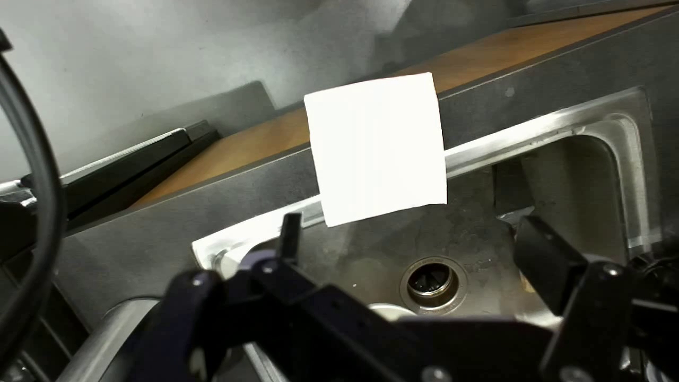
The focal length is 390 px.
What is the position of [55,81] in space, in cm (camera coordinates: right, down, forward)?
(-86.4, -33.4, 118.5)

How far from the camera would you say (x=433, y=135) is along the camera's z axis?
42.3 cm

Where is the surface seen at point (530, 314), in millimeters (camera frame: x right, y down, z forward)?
(322, 209, 659)

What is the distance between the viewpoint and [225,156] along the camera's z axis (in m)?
0.794

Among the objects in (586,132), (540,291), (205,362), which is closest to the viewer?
(205,362)

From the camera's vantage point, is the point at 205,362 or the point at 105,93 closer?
the point at 205,362

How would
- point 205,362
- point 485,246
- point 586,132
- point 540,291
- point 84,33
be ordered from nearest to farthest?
point 205,362, point 540,291, point 586,132, point 485,246, point 84,33

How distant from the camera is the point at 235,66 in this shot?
3.888ft

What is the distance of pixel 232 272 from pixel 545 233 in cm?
41.1

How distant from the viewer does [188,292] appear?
10.2 centimetres

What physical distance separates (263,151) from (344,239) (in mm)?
199

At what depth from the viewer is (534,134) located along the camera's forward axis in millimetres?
429

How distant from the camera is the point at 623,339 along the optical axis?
0.269 ft

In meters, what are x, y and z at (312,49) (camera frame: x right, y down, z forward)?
(-0.084, -0.430, 1.173)

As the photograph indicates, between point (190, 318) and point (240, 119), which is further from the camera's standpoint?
point (240, 119)

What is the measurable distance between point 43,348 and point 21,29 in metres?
1.105

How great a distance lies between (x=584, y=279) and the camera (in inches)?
4.45

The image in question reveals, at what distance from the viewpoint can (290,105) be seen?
4.020 feet

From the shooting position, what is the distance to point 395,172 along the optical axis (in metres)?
0.438

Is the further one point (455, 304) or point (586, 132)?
point (455, 304)

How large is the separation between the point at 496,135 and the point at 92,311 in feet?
1.782

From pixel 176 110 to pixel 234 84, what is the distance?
0.675 ft

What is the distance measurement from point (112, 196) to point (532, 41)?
2.487 feet
